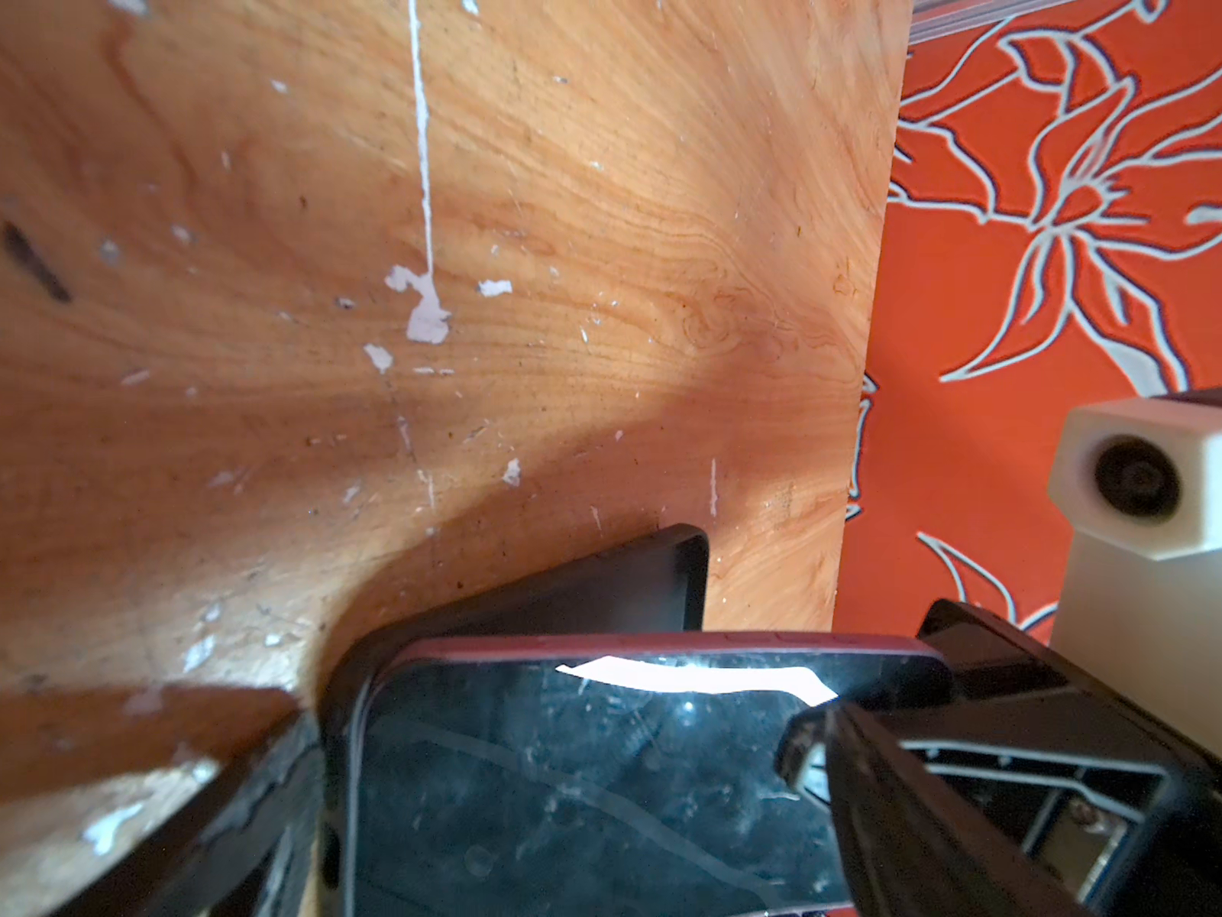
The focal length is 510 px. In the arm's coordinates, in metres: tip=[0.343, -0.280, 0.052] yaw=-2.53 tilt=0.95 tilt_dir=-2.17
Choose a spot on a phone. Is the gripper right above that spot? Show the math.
Phone: at (560, 775)
Where the gripper would land: (502, 706)
Gap right in the image: about 0.010 m
Gap up in the image: about -0.019 m
Image right, in the arm's axes = (cos(yaw), sin(yaw)) = (cos(-2.53), sin(-2.53)) = (-0.819, -0.574)
Image up, in the arm's axes = (-sin(yaw), cos(yaw)) = (0.574, -0.819)
Move = gap right * image right + gap up * image up = 0.010 * (-0.819, -0.574) + (-0.019) * (0.574, -0.819) = (-0.019, 0.010) m
Goal = tip + move = (0.343, -0.280) + (-0.019, 0.010) = (0.324, -0.270) m
Length of the move = sqrt((-0.019)^2 + 0.010^2) = 0.021 m
Lined up (within 0.02 m)? 0.021 >= 0.02, so no
